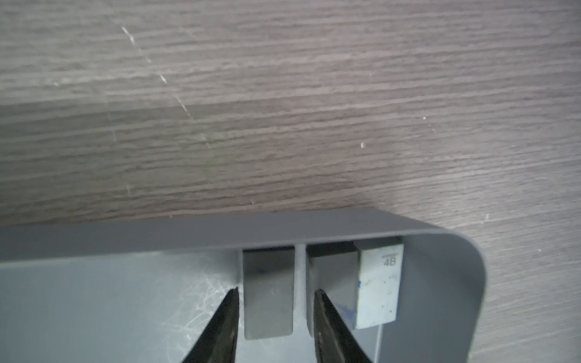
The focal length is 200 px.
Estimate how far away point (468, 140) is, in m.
0.106
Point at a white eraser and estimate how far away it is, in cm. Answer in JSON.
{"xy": [379, 282], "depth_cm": 10.4}
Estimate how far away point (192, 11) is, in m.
0.078
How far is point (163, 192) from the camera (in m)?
0.091
